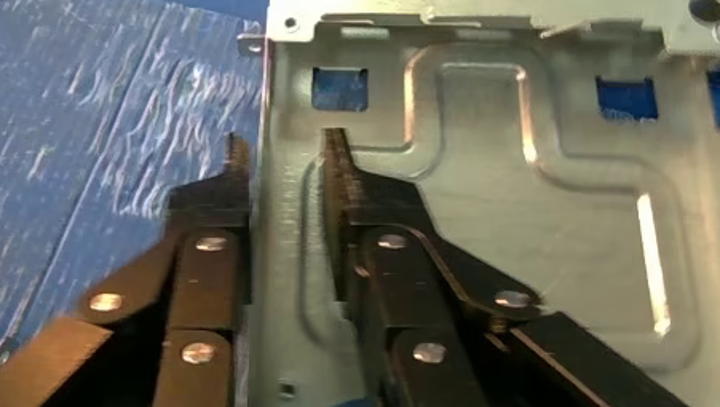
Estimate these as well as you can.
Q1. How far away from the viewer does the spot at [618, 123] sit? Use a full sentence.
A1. The distance from the camera to the spot at [618, 123] is 0.186 m.

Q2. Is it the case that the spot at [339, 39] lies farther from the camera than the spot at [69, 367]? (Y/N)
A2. Y

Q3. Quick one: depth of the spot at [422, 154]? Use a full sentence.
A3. The image puts the spot at [422, 154] at a depth of 0.176 m.

